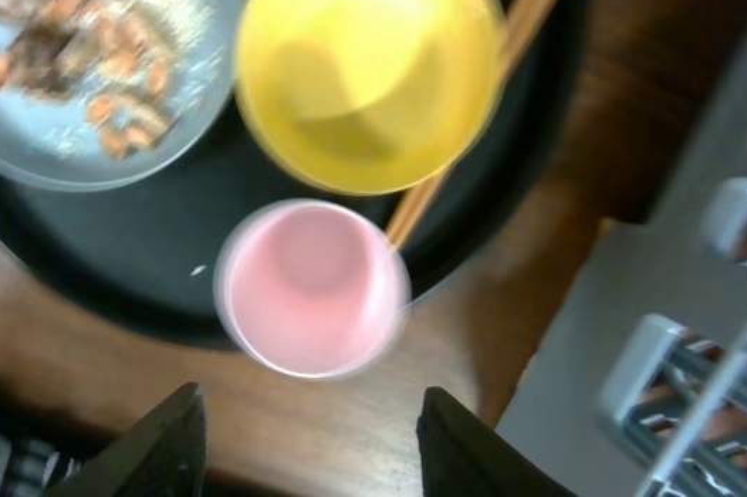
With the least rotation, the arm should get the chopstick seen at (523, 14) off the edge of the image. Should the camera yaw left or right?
left
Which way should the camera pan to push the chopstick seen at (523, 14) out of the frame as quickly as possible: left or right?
left
